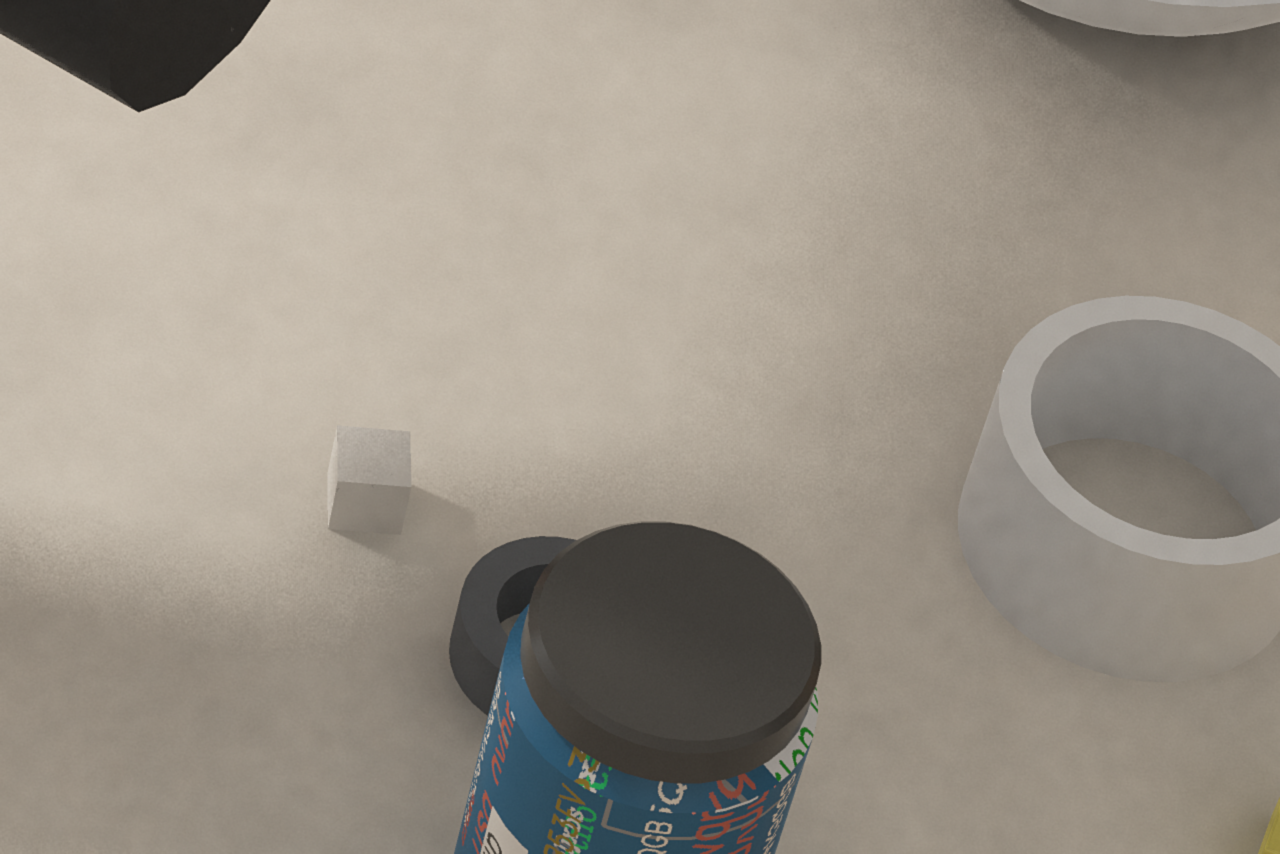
- which nearer the jar located at (648, 702) vs the surface at (1204, 608): The jar located at (648, 702)
- measured depth of the surface at (625, 594): 116 centimetres
- real distance the surface at (489, 797) to the jar located at (648, 702): 6 centimetres
- camera depth of the surface at (746, 18): 148 centimetres
- the surface at (489, 797) distance from lens: 118 centimetres
- range to the surface at (161, 111): 141 centimetres
- sensor-to-surface at (826, 690) distance: 131 centimetres
